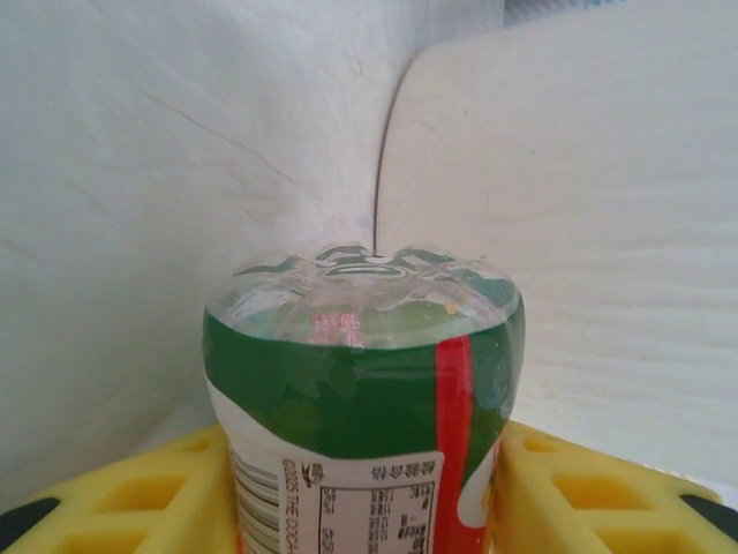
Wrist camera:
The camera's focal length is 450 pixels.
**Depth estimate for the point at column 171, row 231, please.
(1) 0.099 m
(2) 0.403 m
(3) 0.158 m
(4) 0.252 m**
1

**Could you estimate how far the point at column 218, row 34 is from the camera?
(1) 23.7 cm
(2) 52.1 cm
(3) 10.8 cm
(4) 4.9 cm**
3

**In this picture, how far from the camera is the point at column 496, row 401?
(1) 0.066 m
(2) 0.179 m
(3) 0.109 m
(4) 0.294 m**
1

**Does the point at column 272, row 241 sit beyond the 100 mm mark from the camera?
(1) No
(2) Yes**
2

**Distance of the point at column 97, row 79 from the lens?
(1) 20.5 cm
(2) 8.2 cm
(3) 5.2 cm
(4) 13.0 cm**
2

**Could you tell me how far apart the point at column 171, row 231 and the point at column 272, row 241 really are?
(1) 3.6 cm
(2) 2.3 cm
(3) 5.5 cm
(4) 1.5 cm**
1

